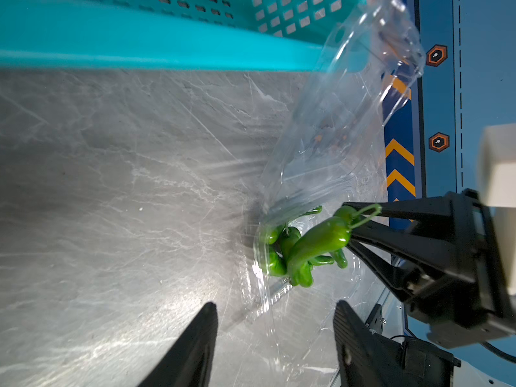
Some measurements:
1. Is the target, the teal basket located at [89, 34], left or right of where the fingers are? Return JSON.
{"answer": "left"}
